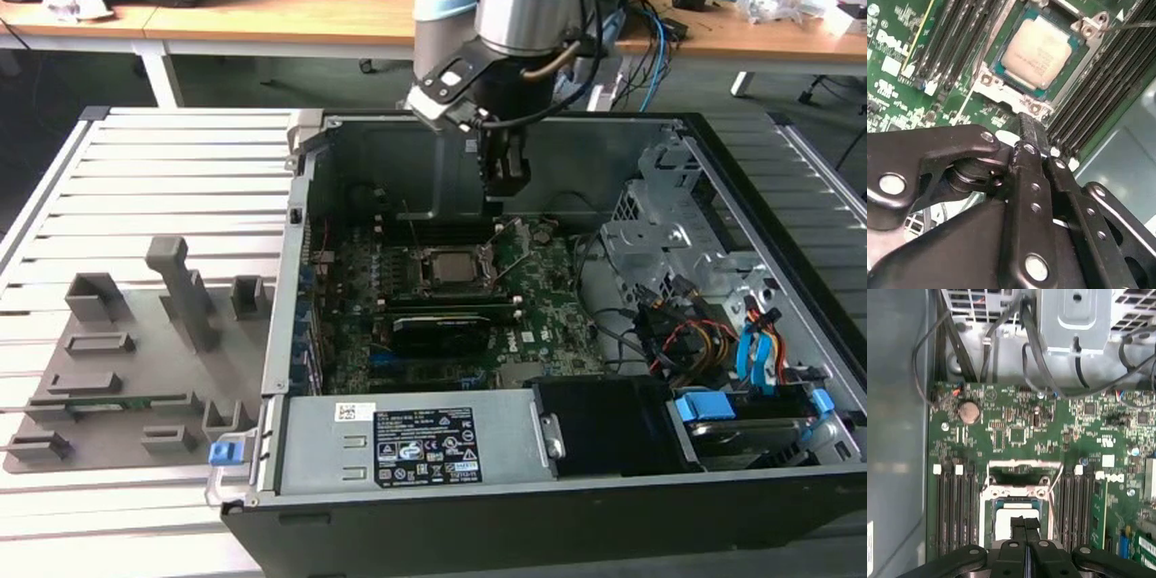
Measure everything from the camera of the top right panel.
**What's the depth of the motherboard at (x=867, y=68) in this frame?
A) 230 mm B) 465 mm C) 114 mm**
A

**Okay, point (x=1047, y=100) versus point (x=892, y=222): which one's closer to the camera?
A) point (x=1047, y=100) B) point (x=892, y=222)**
B

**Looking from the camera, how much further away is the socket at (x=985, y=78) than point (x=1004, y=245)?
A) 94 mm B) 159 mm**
B

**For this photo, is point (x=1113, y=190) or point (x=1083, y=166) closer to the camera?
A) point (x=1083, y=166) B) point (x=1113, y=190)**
B

